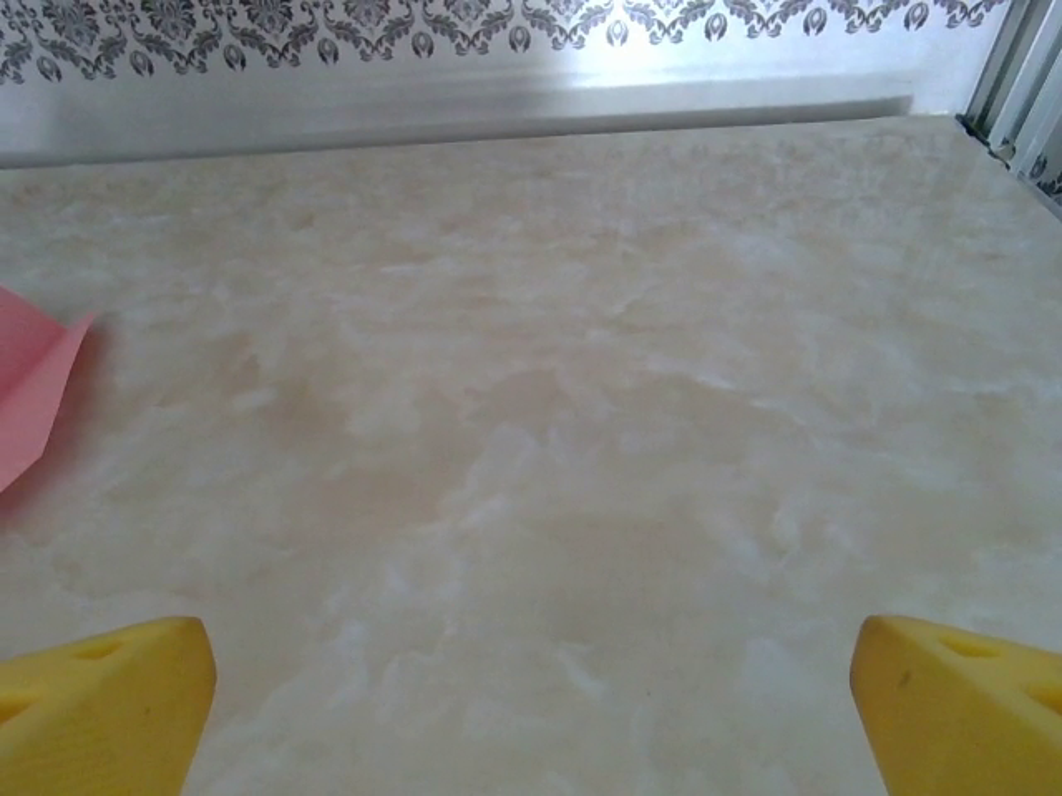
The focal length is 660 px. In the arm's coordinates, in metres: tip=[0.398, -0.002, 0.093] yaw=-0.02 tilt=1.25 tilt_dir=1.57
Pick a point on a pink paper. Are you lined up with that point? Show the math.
Pink paper: at (38, 349)
Where the gripper would land if lowered vertically: below the image
Gap right in the image ≈ -0.211 m
Gap up in the image ≈ 0.172 m
Image right, in the arm's axes = (cos(yaw), sin(yaw)) = (cos(-0.02), sin(-0.02)) = (1.000, -0.020)
Image up, in the arm's axes = (-sin(yaw), cos(yaw)) = (0.020, 1.000)
Move = gap right · image right + gap up · image up = -0.211 · (1.000, -0.020) + 0.172 · (0.020, 1.000) = (-0.208, 0.176) m
Target = tip + move = (0.398, -0.002) + (-0.208, 0.176) = (0.190, 0.174) m
Distance to move = √((-0.208)² + 0.176²) = 0.272 m
Lined up (within 0.02 m)? 0.272 ≥ 0.02, so no
